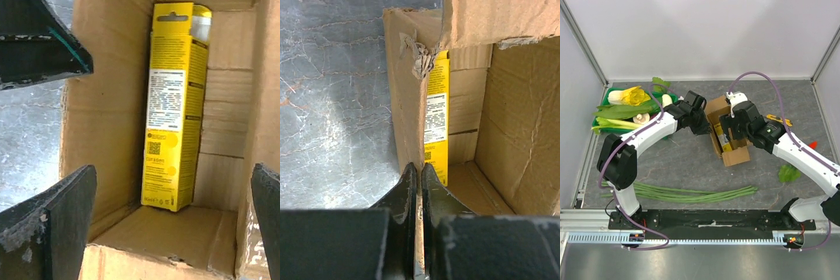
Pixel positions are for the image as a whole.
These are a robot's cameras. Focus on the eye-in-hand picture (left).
How far is the slim yellow carton at pixel (173, 125) beyond where the jaws currently end, along the gripper axis? Approx. 10.8 cm
